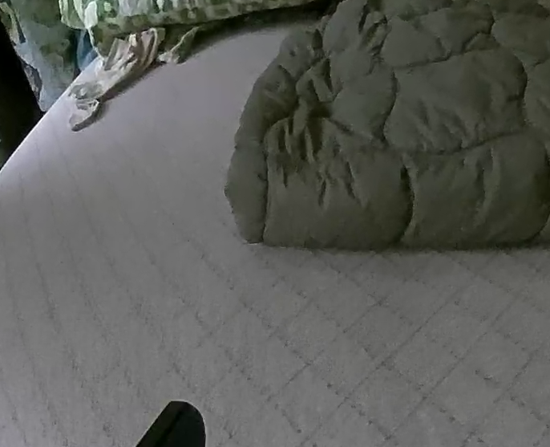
In three-dimensional space, how far apart are pixel (x=31, y=152) and pixel (x=377, y=308), in inches?

22.2 inches.

In three-dimensional space, how far apart are pixel (x=315, y=418) and pixel (x=426, y=57), in inches?

10.9 inches.

In three-dimensional space, how far apart are pixel (x=454, y=14) and pixel (x=352, y=294), in inches?

10.4 inches.

Camera-to-pixel (x=426, y=57) range, in inches?

14.2 inches.

the camera and pixel (x=377, y=308) more than 8 inches apart? (yes/no)

Yes.

